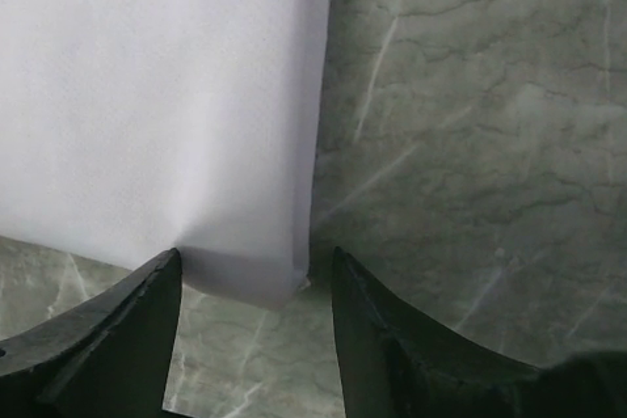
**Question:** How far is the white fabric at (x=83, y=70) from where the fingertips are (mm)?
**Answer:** approx 72 mm

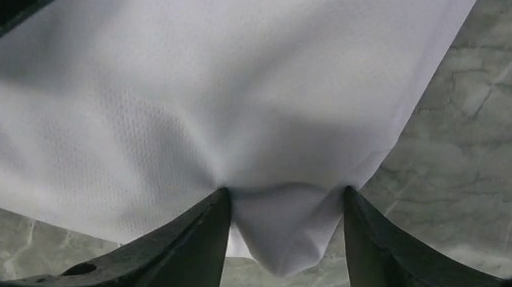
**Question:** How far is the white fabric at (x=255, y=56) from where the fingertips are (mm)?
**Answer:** approx 54 mm

